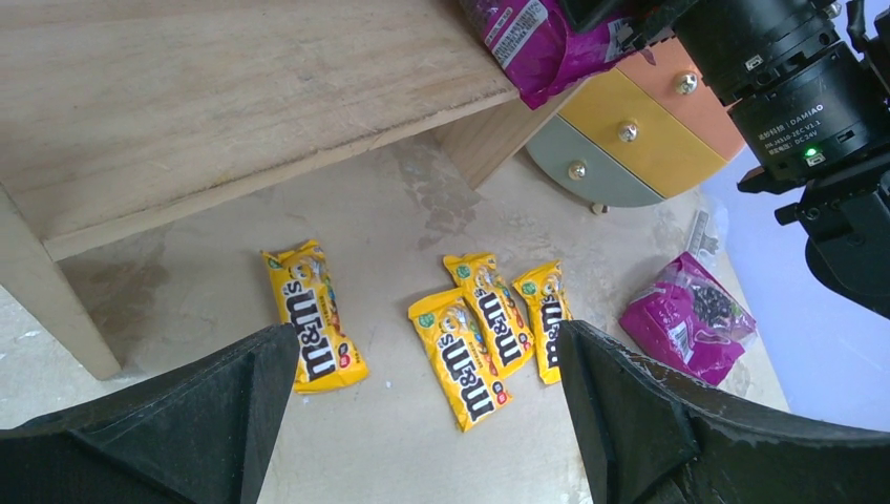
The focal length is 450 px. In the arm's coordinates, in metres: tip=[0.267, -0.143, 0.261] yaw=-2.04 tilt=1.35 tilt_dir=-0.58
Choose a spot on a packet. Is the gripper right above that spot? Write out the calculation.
Packet: pixel (332, 368)
Going straight down, the gripper lands at: (291, 426)
Gap right in the picture ≈ 0.022 m
Gap up in the picture ≈ 0.044 m
Picture right, in the arm's axes = (cos(yaw), sin(yaw)) = (cos(-2.04), sin(-2.04)) = (-0.452, -0.892)
Picture up, in the arm's axes = (-sin(yaw), cos(yaw)) = (0.892, -0.452)
Move = gap right × picture right + gap up × picture up = 0.022 × (-0.452, -0.892) + 0.044 × (0.892, -0.452) = (0.029, -0.040) m
Target = tip + move = (0.267, -0.143) + (0.029, -0.040) = (0.296, -0.183) m
Distance to move = √(0.029² + (-0.040)²) = 0.049 m
Lined up (within 0.02 m)? 0.049 ≥ 0.02, so no
